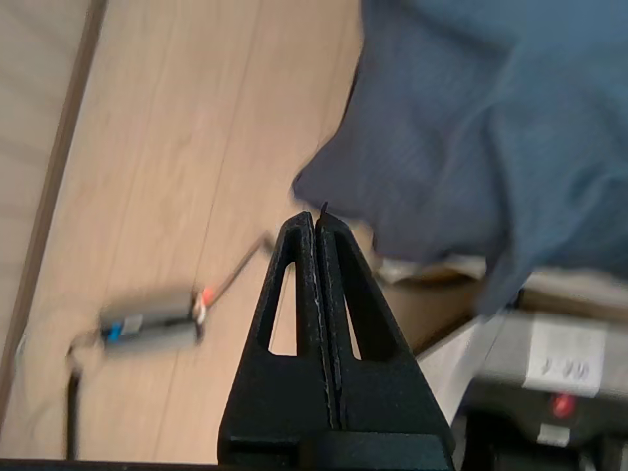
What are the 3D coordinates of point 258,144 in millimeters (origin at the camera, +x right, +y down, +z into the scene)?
(-123, -197, 910)

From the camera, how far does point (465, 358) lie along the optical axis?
0.650 meters

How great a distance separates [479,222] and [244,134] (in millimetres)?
632

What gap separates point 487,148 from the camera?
1.182 ft

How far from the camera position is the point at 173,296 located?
35.51 inches

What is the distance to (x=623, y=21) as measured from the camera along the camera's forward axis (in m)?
0.331

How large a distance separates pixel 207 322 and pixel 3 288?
1.395ft

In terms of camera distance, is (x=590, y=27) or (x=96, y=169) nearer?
(x=590, y=27)

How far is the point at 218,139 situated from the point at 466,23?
2.146 ft

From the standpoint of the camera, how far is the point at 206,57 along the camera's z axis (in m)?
0.918

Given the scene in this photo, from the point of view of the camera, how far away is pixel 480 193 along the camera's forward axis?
0.379 metres

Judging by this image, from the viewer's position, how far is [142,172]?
921 mm

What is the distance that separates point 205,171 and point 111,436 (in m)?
0.608

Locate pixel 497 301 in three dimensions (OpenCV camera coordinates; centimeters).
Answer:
(17.8, 6.5, 43.0)

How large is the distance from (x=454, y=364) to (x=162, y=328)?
58.4cm

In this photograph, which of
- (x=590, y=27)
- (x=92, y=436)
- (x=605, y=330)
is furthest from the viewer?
(x=92, y=436)

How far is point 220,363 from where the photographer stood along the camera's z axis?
2.866 ft

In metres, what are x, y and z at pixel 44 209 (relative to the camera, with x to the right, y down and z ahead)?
(-0.590, -0.057, 0.874)

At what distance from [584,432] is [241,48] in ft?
3.010

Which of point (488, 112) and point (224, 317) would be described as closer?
point (488, 112)

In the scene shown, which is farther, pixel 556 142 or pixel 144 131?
pixel 144 131

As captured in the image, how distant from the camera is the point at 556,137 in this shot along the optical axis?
0.341 meters

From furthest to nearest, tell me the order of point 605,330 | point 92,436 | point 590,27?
point 92,436, point 605,330, point 590,27
